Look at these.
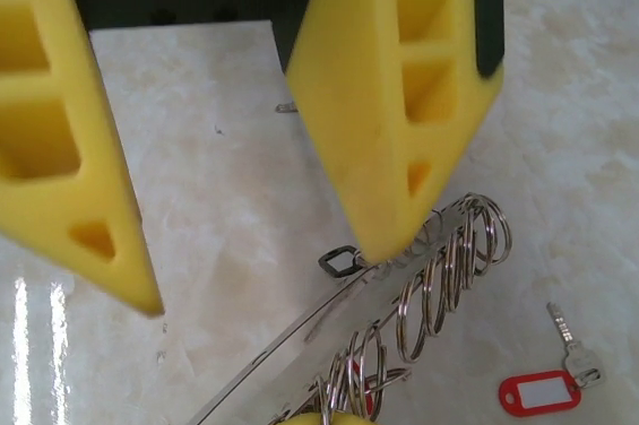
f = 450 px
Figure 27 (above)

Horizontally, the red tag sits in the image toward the right.
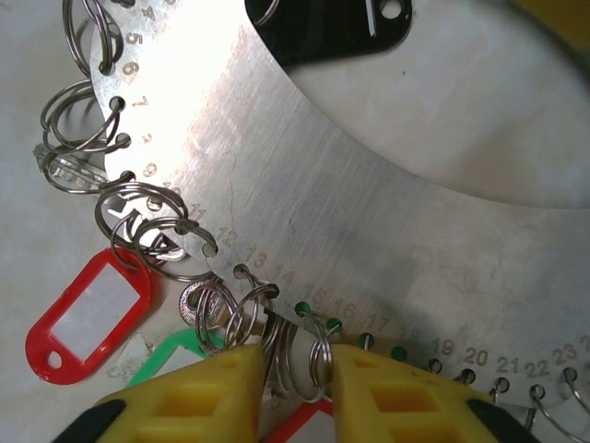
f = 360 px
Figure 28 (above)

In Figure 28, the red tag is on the left.
